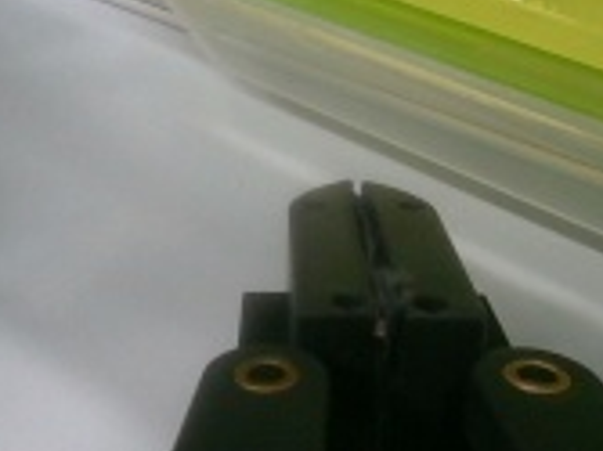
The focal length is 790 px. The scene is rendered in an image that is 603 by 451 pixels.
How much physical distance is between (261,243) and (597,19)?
8.3cm

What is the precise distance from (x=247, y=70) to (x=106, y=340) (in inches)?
2.86

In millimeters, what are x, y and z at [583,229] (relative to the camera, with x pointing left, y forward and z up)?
(-54, 154, -1)

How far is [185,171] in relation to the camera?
177 millimetres

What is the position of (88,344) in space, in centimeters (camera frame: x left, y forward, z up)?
(4.4, 15.9, -2.4)

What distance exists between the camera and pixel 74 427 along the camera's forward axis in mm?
151

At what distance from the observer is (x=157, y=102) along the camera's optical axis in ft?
0.617

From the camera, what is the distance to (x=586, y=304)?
0.479ft

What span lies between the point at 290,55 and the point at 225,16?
1.8cm

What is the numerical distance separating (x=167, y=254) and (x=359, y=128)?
5.0 centimetres

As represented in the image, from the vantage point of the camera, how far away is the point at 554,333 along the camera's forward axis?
14.4 centimetres

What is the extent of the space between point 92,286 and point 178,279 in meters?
0.019

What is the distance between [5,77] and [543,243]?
14.0 cm

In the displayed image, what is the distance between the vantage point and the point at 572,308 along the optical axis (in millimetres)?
146

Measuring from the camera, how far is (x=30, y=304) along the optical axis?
0.166 metres

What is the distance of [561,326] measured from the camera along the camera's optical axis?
0.475 ft

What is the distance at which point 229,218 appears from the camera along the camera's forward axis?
169mm

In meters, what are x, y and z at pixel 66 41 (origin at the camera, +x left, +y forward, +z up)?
(0.062, 0.204, 0.049)
